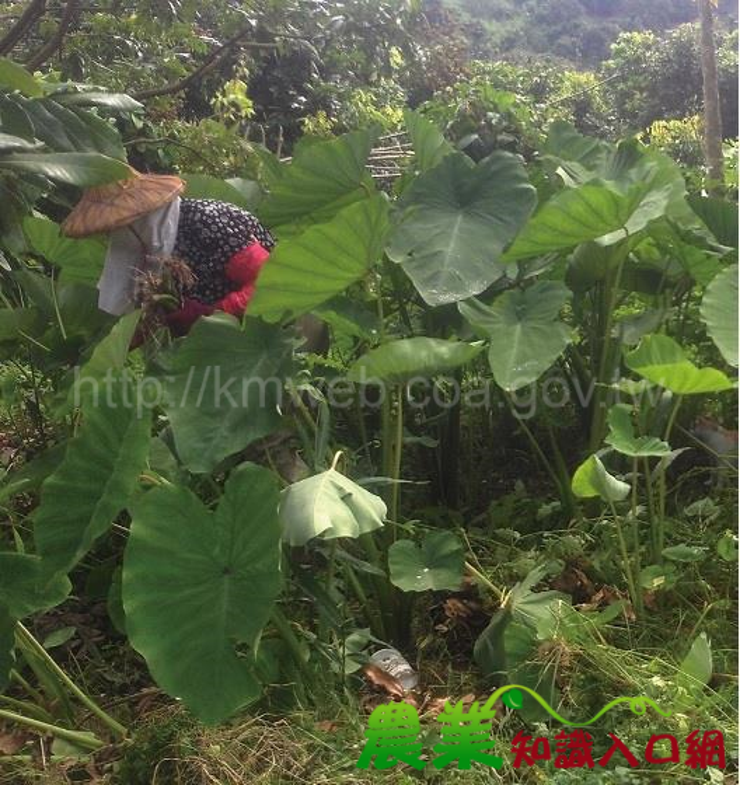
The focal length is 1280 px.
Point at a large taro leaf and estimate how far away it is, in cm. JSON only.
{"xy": [202, 588], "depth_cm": 293.3}
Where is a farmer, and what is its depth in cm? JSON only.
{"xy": [171, 247], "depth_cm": 369.4}
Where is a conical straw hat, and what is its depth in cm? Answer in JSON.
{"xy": [121, 202], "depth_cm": 354.3}
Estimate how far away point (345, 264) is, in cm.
318.0
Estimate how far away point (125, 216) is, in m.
3.523
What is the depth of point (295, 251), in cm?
311.4
